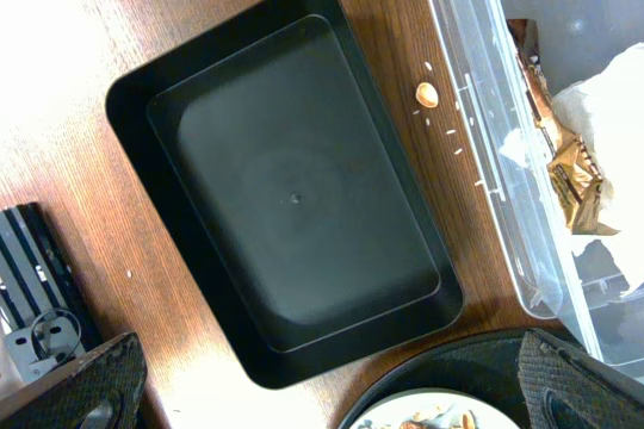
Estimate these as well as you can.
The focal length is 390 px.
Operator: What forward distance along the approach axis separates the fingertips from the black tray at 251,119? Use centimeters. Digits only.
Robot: 24.5
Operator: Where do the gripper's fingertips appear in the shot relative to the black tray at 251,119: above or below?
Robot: below
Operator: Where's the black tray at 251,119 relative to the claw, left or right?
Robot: left
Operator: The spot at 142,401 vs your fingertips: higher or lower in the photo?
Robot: lower
